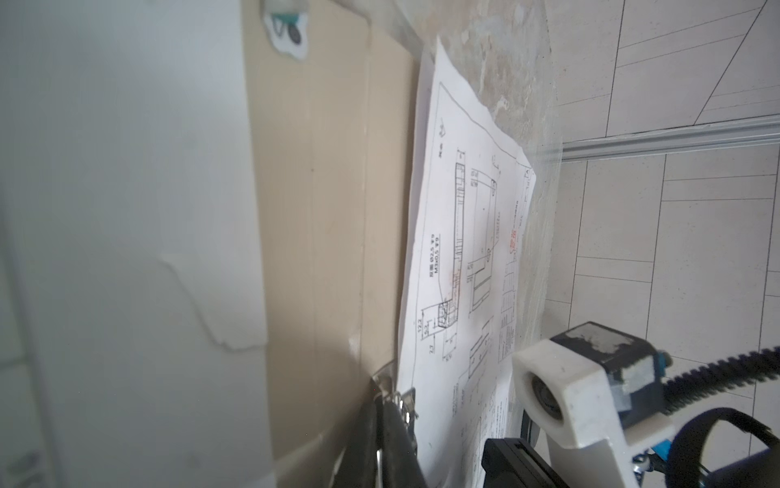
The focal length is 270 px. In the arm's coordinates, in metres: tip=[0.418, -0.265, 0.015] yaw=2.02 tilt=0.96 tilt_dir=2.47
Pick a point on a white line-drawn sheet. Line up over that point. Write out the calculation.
White line-drawn sheet: pixel (475, 178)
Where the gripper would land: (362, 409)
Gap right in the image ≈ 0.087 m
Gap up in the image ≈ 0.086 m
Image right, in the arm's axes = (cos(yaw), sin(yaw)) = (cos(2.02), sin(2.02)) = (-0.434, 0.901)
Image up, in the arm's axes = (-sin(yaw), cos(yaw)) = (-0.901, -0.434)
Move = gap right · image right + gap up · image up = 0.087 · (-0.434, 0.901) + 0.086 · (-0.901, -0.434) = (-0.115, 0.041) m
Target = tip + move = (0.418, -0.265) + (-0.115, 0.041) = (0.303, -0.224) m
Length of the move = √((-0.115)² + 0.041²) = 0.122 m
Lined up to begin with (within 0.02 m)? 0.122 ≥ 0.02, so no
